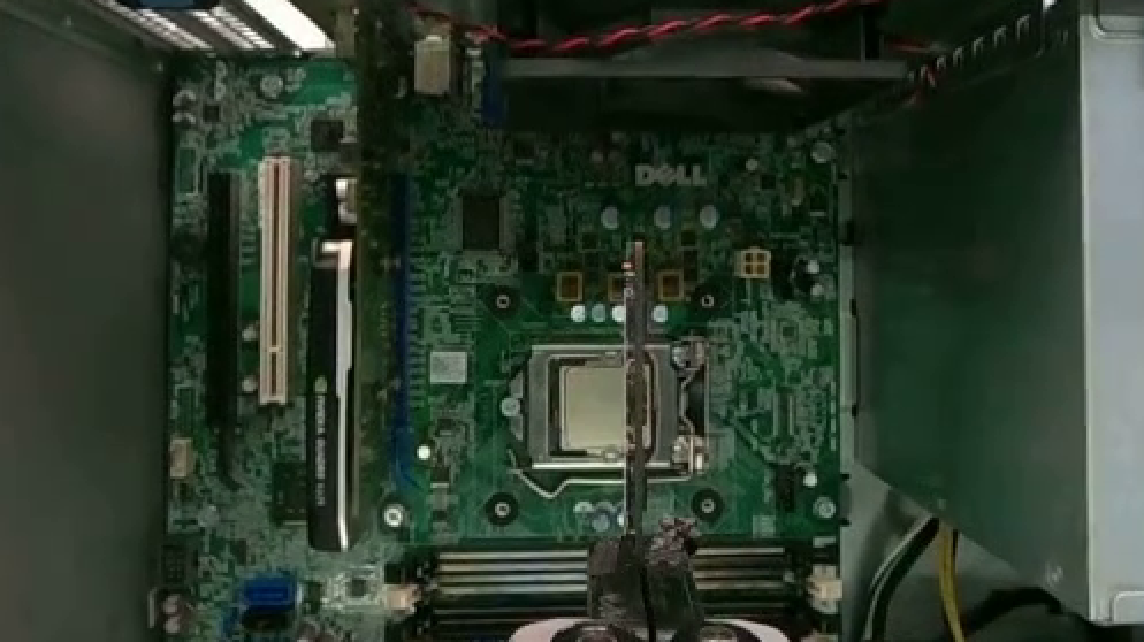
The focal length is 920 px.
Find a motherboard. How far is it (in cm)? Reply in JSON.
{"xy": [397, 272], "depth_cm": 31.7}
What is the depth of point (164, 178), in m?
0.331
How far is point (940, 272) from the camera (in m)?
0.274
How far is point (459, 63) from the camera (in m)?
0.322
